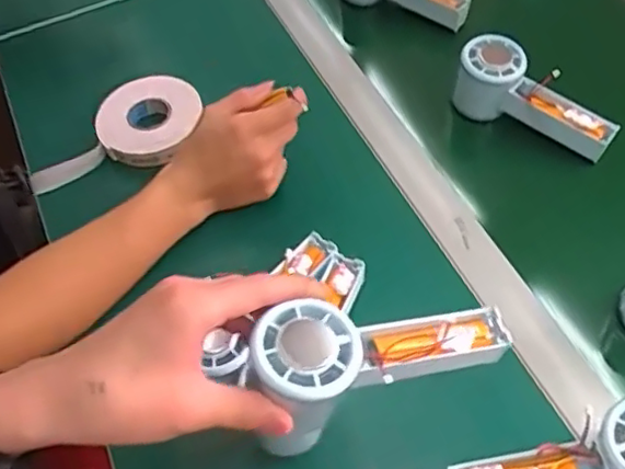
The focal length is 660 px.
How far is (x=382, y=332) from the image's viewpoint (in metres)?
0.379

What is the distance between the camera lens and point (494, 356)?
383 mm

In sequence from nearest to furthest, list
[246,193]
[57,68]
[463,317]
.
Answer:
[463,317] → [246,193] → [57,68]

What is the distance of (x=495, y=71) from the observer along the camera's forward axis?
58.8cm

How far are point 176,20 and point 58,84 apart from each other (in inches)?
8.75

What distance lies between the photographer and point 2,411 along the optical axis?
0.319 meters

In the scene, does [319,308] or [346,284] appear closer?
[319,308]

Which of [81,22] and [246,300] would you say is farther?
[81,22]

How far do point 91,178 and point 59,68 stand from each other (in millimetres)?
333

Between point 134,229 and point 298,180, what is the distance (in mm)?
214

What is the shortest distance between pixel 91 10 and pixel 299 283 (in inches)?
21.95

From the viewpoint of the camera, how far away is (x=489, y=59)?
600 mm

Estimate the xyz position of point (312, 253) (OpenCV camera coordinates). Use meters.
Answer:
(0.000, 0.015, 0.517)

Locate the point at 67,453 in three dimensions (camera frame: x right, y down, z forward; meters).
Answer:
(-0.314, 0.279, 0.844)

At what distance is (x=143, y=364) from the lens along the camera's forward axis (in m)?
0.315

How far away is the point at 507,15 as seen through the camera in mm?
1035

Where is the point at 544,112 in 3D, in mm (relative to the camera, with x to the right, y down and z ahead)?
(200, -105, 568)

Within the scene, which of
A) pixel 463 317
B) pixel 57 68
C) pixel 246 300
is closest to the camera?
pixel 246 300

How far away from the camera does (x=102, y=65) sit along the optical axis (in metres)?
0.867

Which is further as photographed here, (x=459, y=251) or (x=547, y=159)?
(x=547, y=159)

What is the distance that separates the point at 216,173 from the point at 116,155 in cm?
11.6

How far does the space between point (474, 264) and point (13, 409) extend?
0.368 m

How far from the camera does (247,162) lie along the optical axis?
0.528 meters
